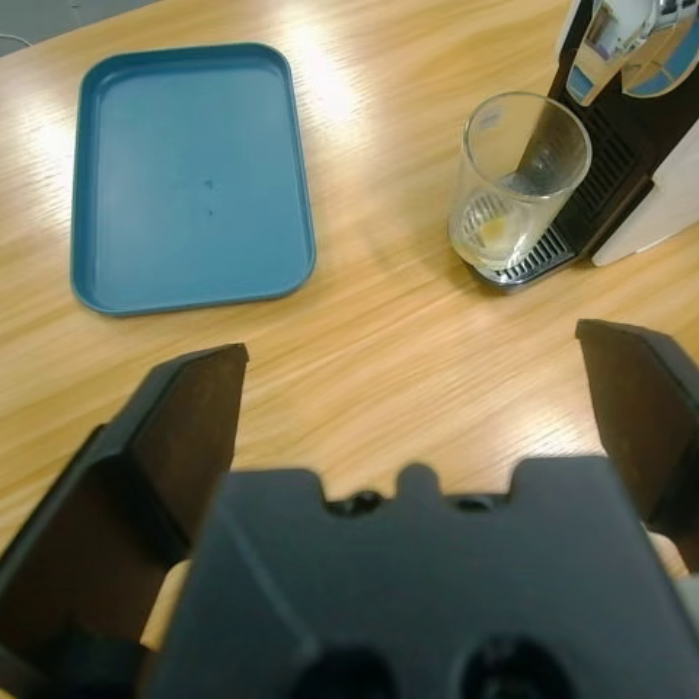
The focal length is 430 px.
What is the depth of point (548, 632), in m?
0.04
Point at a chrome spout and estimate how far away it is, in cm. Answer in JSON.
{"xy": [629, 35], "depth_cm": 17.9}
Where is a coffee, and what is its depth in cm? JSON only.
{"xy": [491, 232], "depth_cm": 26.5}
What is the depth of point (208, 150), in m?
0.34
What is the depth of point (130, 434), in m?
0.07
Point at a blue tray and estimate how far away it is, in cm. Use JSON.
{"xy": [194, 175], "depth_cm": 33.5}
